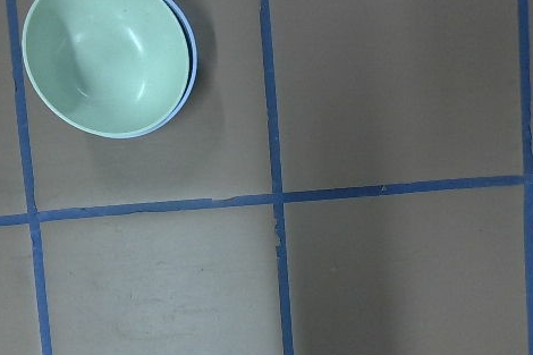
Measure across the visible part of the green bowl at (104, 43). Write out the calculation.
Real size ≈ 14.0 cm
Opposite edges: (27, 14), (183, 92)
Apparent size = √((183 - 27)² + (92 - 14)²) = 174 px
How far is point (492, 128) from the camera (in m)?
0.502
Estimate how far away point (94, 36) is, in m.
0.486
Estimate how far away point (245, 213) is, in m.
0.514
